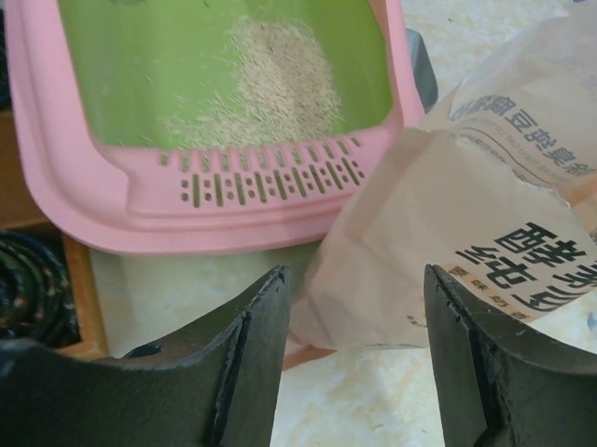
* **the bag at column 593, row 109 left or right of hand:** right
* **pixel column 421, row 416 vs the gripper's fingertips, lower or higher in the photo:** lower
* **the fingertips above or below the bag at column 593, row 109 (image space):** below
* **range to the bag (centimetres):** 14.0
